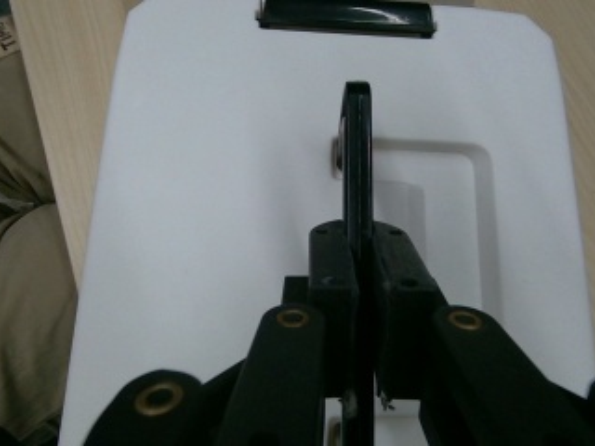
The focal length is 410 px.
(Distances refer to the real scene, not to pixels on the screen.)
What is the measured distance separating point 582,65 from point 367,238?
0.381m

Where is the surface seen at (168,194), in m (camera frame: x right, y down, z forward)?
(-0.043, -0.010, 0.138)

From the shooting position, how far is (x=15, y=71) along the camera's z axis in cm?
40.5

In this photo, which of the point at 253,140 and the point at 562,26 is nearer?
the point at 253,140

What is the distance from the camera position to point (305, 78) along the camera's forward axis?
0.154 m

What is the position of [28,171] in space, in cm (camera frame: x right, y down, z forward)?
(-27.8, -5.3, 42.8)

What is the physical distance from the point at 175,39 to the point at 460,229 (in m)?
0.130

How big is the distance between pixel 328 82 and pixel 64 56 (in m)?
0.272

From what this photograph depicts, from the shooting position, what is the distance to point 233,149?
14.5cm

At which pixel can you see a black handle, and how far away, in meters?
(357, 147), 0.091 meters

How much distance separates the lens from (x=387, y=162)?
15.3 centimetres

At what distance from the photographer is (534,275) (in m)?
0.139

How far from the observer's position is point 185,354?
12.2cm

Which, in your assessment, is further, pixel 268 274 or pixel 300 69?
pixel 300 69

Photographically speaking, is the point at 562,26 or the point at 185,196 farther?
the point at 562,26

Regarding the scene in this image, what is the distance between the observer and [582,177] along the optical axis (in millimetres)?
318

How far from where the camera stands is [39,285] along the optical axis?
0.357 metres

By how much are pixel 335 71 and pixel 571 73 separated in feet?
1.003
